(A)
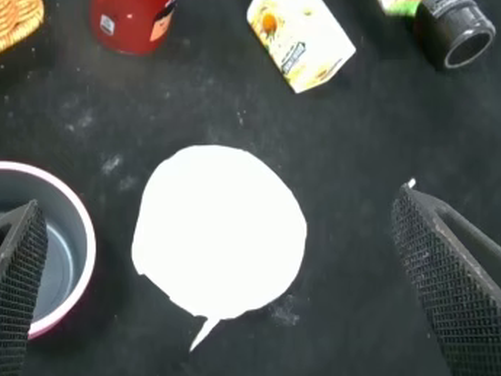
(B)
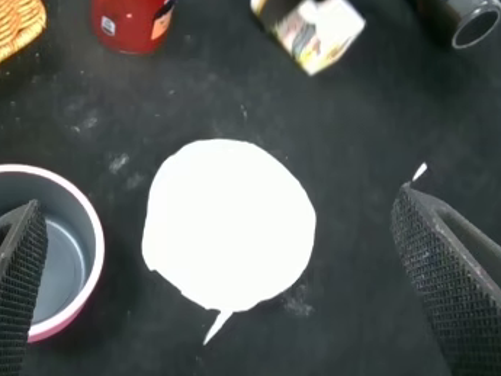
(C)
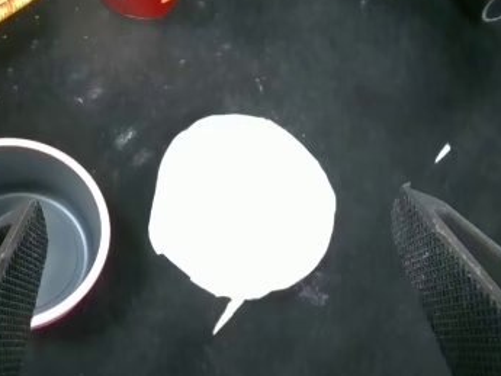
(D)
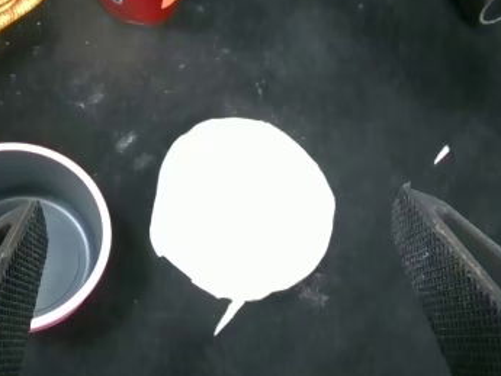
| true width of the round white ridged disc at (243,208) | 4.1 inches |
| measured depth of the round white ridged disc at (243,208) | 10.2 inches |
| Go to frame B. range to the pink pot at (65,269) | 10.9 inches |
